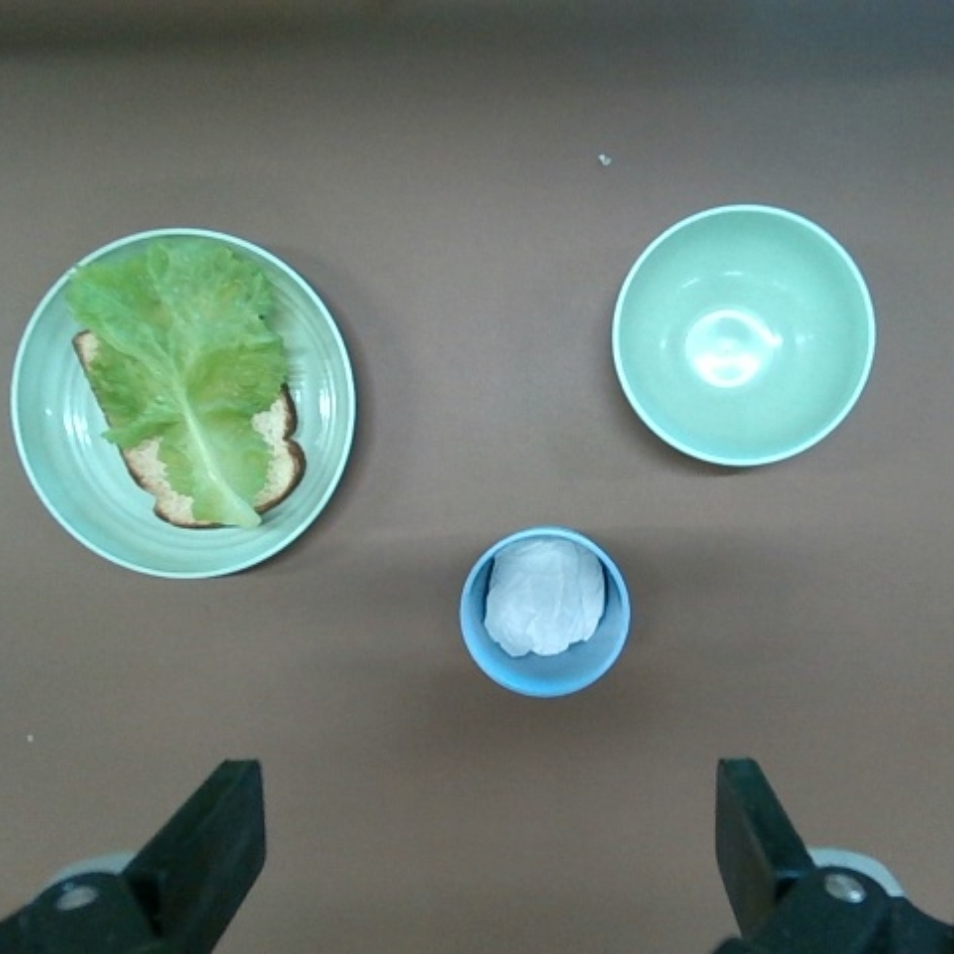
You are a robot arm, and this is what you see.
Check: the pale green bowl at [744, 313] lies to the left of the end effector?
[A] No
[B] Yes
A

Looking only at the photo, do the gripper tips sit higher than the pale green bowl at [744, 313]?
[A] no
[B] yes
A

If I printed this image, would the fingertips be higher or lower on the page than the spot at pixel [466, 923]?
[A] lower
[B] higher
B

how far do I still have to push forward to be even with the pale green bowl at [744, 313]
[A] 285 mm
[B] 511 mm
A

